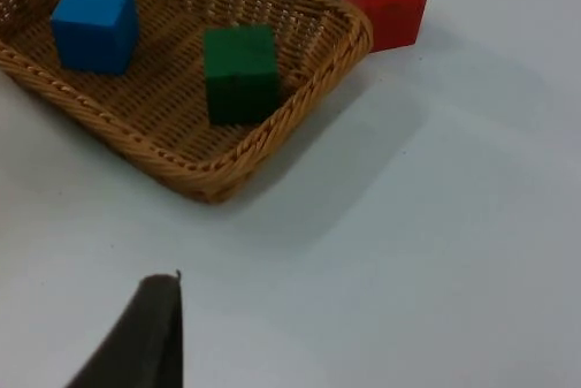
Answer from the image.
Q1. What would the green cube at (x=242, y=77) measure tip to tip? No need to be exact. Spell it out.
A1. Three inches

